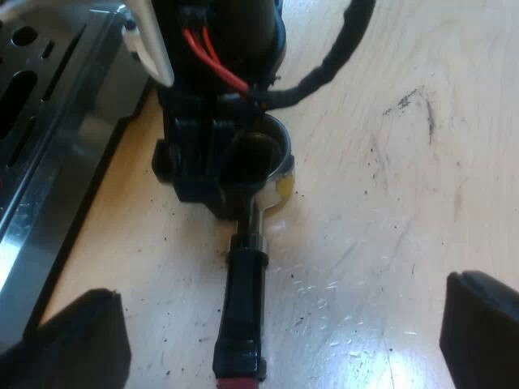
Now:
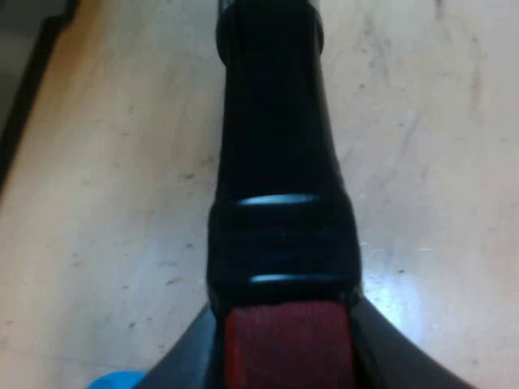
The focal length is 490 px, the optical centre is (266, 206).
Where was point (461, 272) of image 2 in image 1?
[437, 353]
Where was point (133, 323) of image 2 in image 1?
[169, 372]
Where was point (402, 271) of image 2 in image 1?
[391, 349]
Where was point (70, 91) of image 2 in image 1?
[132, 176]
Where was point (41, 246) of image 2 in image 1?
hidden
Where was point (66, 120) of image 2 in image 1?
[127, 199]
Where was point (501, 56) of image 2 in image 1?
[479, 179]
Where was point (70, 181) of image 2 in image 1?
[126, 250]
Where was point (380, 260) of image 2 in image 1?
[374, 338]
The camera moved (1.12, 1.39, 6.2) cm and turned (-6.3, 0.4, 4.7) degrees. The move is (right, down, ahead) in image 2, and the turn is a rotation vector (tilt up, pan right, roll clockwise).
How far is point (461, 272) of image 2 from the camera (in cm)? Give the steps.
Same point in image 1: (437, 353)
Lens distortion: small
Without the rotation = (437, 353) rotated by (6.3, -0.4, -4.7) degrees = (438, 282)
Shift in x = 438 - 461 = -23 px
Pixels from centre = 438 - 266 = 172 px
Depth = (focal length * move right - pixels from centre * move ahead) / shift = (490 * 1.12 - 172 * 6.2) / (-23) = (548.8 - 1066.4) / (-23) = -517.6 / (-23) = 22.5 cm
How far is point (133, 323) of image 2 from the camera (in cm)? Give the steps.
Same point in image 1: (169, 372)
Lens distortion: small
Without the rotation = (169, 372) rotated by (6.3, -0.4, -4.7) degrees = (180, 321)
Shift in x = 180 - 133 = 47 px
Pixels from centre = 180 - 266 = -86 px
Depth = (focal length * move right - pixels from centre * move ahead) / shift = (490 * 1.12 - (-86) * 6.2) / 47 = (548.8 - (-533.2)) / 47 = 1082 / 47 = 23.0 cm
